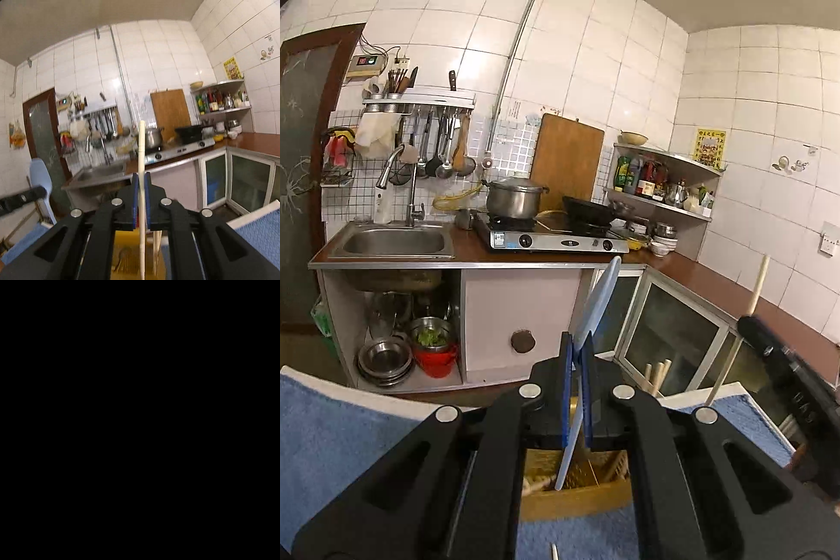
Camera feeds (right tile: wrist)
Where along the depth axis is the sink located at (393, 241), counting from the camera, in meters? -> 0.941 m.
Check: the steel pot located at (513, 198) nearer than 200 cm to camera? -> Yes.
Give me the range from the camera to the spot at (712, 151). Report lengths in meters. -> 1.461 m.
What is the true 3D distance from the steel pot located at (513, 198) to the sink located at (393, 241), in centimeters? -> 54.9 cm.
